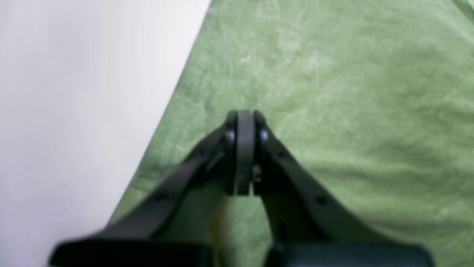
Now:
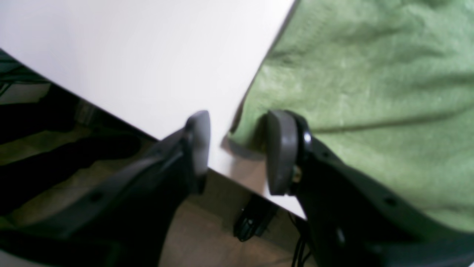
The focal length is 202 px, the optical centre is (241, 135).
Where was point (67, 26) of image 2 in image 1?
out of view
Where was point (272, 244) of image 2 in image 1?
out of view
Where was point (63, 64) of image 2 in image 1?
out of view
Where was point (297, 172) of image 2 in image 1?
on the gripper
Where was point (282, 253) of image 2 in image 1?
out of view
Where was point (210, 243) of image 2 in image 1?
out of view
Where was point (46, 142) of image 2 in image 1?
out of view
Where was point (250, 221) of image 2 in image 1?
out of view
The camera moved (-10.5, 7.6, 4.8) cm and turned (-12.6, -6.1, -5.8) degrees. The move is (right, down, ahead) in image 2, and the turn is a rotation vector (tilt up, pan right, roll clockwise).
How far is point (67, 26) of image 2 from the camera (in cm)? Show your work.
Same point in image 1: out of view, so can't triangulate
Depth by eye ~ 10.8 cm
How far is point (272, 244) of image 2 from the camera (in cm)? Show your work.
Same point in image 1: out of view, so can't triangulate
Depth by eye ~ 101.4 cm
